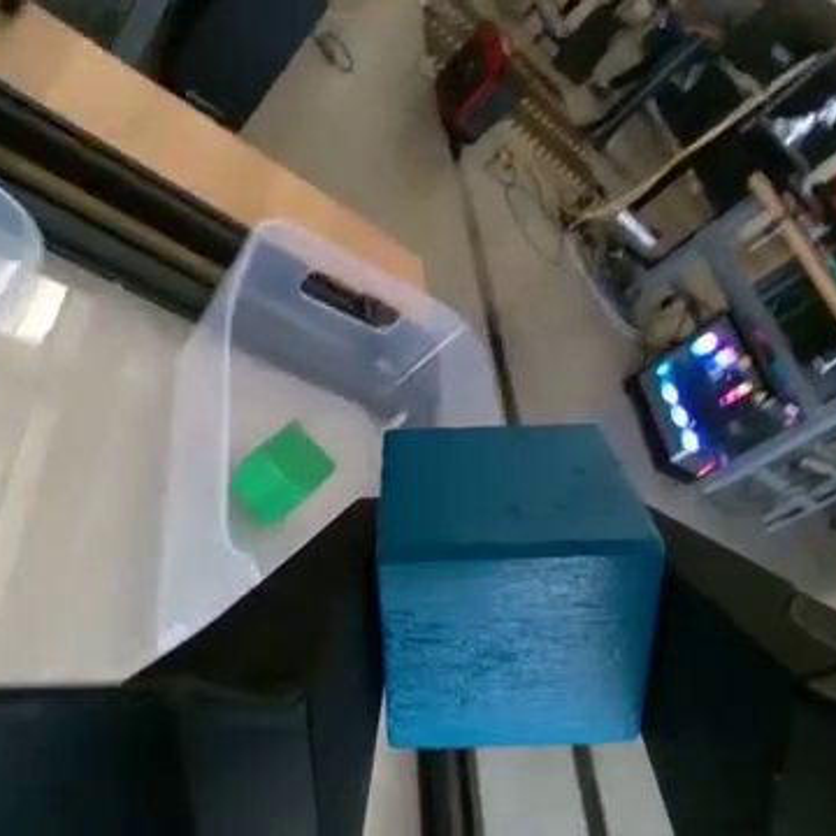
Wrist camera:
Width-wise, the green block near [284, 474] comes in at 31 mm.
The estimated depth of the blue block near [514, 616] from the camera is 83 mm.
Side to side, the width of the blue block near [514, 616] is about 31 mm.
By my estimate, the green block near [284, 474] is 318 mm from the camera.
